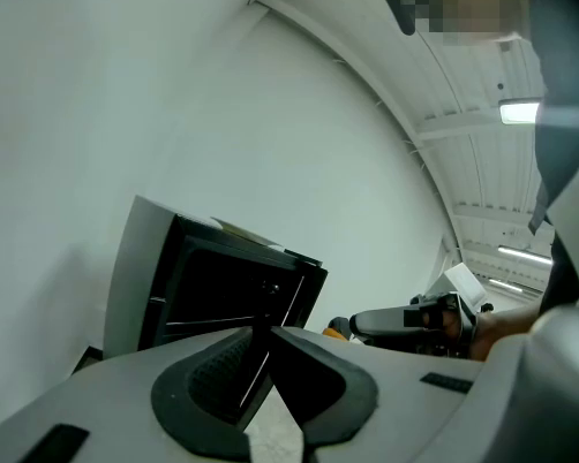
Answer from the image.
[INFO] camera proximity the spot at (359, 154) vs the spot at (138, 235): the spot at (138, 235)
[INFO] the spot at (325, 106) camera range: 122.5 centimeters
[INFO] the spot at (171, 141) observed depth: 73.1 centimeters
